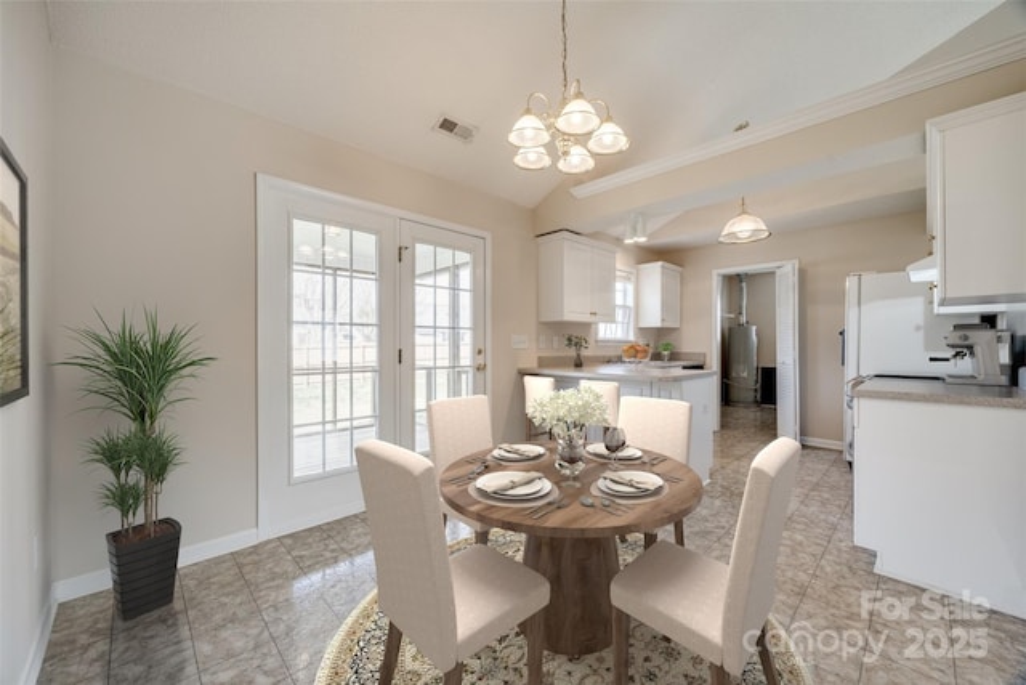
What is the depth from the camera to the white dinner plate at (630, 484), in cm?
141.9
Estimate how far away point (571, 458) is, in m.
1.597
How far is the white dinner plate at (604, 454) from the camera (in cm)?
186.8
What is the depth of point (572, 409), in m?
1.610
